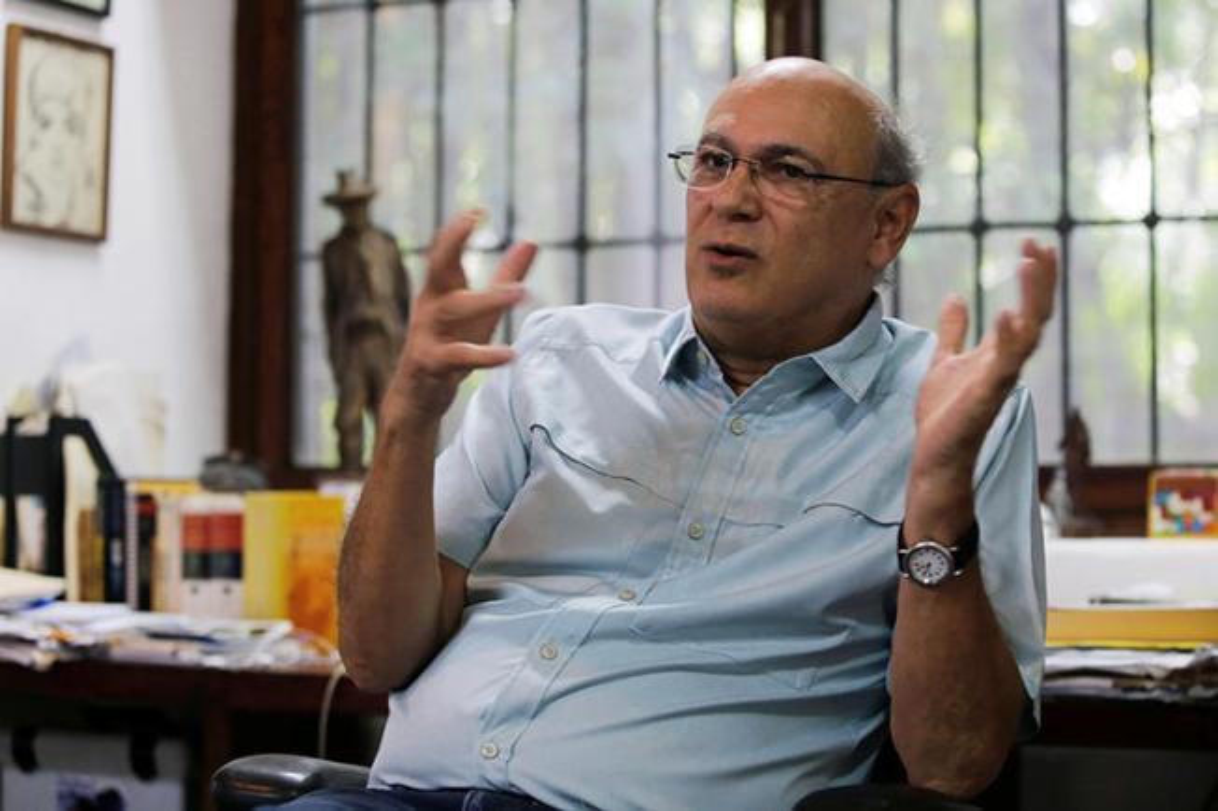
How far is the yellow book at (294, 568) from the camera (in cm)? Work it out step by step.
Opposite edges: (315, 492), (315, 638)
Physical size ≈ 21.3 cm
Size in the image = 638 - 492 = 146 px
Focal length ≈ 1770 px
Depth = focal length · physical size / size in the image = 1770 · 21.3 / 146 = 258.2 cm
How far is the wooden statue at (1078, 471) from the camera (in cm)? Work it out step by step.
Opposite edges: (1070, 406), (1087, 536)
Physical size ≈ 20.7 cm
Size in the image = √((1087 - 1070)² + (536 - 406)²) = 131 px
Depth = focal length · physical size / size in the image = 1770 · 20.7 / 131 = 279.7 cm
